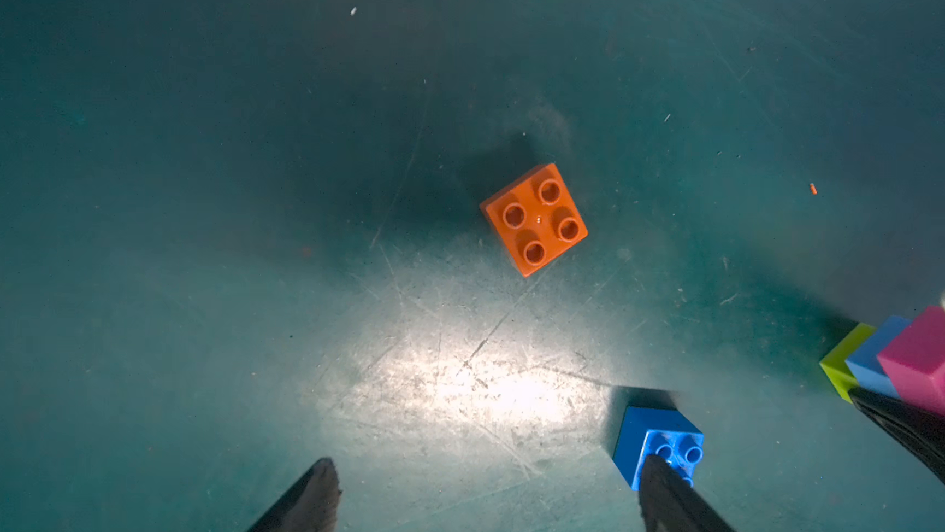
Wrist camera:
depth to the joined bricks at (x=869, y=361): 0.177 meters.
depth to the orange brick at (x=535, y=220): 0.144 meters.
Hand cam up/down from the tool axis for the orange brick at (x=535, y=220): Up.
the joined bricks at (x=869, y=361) lateral position vs fingertips: Right: 0.184 meters.
fingertip-to-orange brick at (x=535, y=220) lateral offset: Right: 0.018 meters.
